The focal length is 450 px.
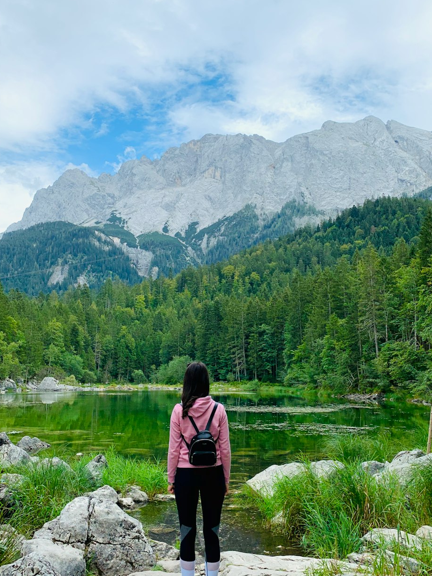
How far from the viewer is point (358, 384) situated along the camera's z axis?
5090 centimetres

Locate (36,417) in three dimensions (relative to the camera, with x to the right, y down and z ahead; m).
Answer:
(-12.16, 8.82, 29.81)

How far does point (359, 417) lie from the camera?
29.6m

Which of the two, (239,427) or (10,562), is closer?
(10,562)

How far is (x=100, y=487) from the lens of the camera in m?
10.6

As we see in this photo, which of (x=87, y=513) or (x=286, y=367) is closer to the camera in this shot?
(x=87, y=513)

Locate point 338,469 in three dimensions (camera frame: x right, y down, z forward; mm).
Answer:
(2212, 3297, 8122)

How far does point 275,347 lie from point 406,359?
38.7 metres

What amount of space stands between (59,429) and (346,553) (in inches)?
853

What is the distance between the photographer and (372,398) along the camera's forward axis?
4542cm

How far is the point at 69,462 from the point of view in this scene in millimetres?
13294

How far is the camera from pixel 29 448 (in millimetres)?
17030

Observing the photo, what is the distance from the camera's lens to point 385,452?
13199mm

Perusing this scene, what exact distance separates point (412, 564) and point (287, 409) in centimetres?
3250

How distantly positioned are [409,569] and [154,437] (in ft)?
60.4

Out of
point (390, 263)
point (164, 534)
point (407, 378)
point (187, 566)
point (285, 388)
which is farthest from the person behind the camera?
point (285, 388)

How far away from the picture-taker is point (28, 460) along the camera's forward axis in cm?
1168

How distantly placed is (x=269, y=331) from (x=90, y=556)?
7439 cm

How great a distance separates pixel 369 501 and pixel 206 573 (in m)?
3.90

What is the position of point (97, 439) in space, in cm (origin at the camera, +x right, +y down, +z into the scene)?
(-565, 726, 2104)

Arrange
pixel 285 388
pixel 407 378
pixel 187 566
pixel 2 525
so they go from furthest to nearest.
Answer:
1. pixel 285 388
2. pixel 407 378
3. pixel 2 525
4. pixel 187 566

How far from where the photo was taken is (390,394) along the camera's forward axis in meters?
44.7

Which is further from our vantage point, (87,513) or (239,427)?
(239,427)
